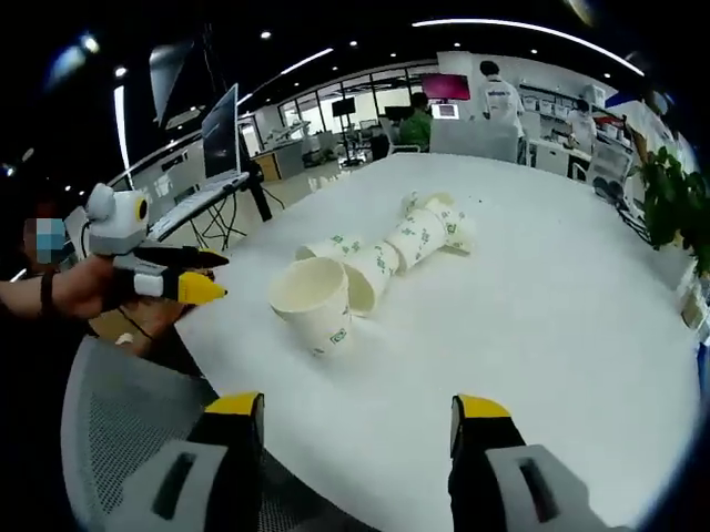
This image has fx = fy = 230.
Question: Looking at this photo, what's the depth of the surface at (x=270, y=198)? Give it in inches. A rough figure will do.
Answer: 140 in.

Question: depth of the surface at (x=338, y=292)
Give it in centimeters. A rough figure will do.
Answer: 20 cm.

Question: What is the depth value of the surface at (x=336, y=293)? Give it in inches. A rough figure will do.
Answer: 8 in.

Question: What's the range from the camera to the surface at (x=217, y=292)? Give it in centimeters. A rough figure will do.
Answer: 20 cm.

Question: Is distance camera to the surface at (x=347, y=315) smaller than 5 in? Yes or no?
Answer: No.

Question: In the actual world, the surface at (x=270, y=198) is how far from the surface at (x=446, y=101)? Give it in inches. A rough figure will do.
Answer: 122 in.

